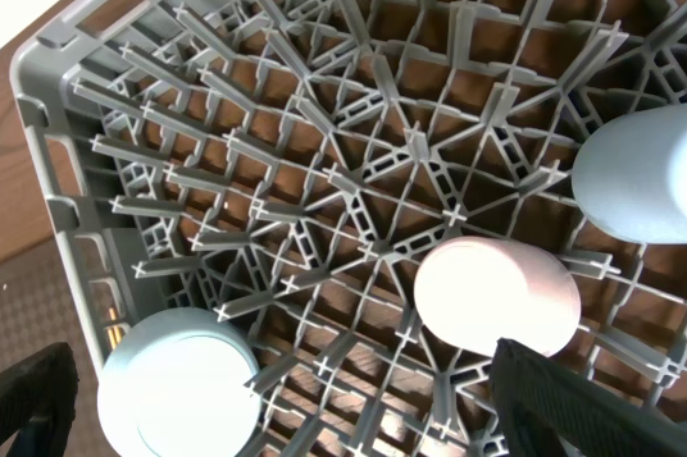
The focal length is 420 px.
1. pointing at the light blue cup near x=637, y=168: required horizontal and vertical move
(Unit: cm)
right by 17 centimeters and up by 1 centimeter
2. In which direction and by how much should the end effector translate sideways to align with the pink cup near x=494, y=288? (Unit: cm)
right by 10 centimeters
3. In gripper-forward terms, how far away is the light blue cup near x=637, y=168 from the tips? (Unit: cm)
~12 centimeters
4. How far past the fingertips, in the pointing direction, is the pink cup near x=494, y=288? (Unit: cm)
~10 centimeters
